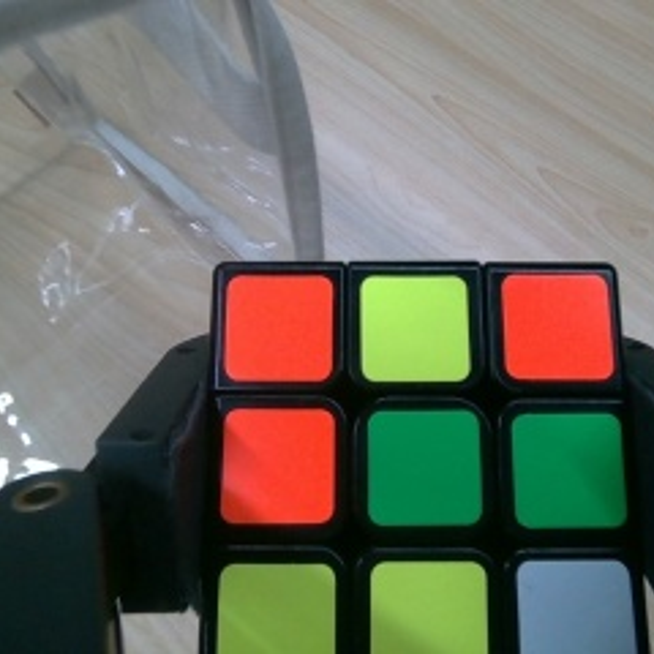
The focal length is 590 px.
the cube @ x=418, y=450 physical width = 15 millimeters
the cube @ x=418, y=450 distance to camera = 78 millimeters
